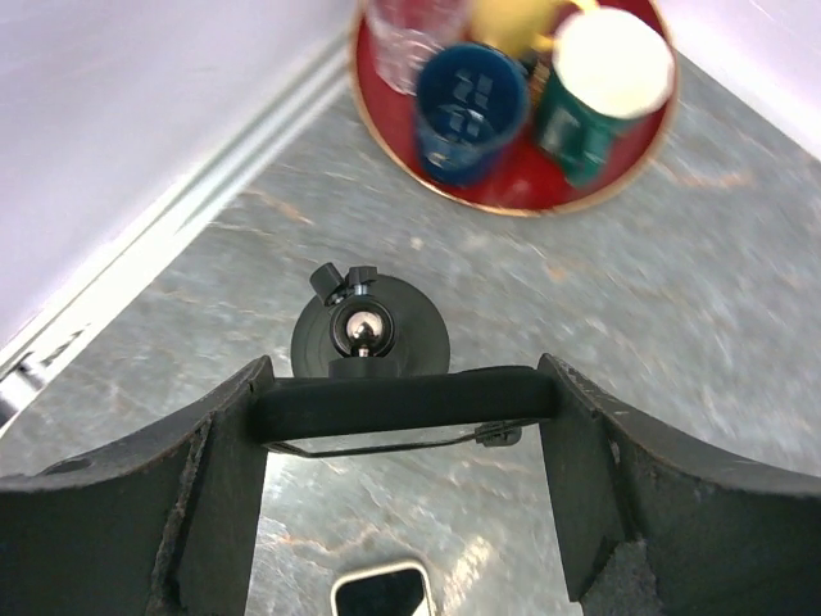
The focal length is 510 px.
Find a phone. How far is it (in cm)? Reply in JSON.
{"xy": [381, 594], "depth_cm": 38.0}
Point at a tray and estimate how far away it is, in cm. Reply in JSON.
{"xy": [513, 207], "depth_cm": 44.6}
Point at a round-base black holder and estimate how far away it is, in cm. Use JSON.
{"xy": [370, 336], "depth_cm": 24.4}
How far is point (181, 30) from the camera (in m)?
0.373
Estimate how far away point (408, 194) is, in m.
0.454
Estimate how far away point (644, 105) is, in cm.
35.2
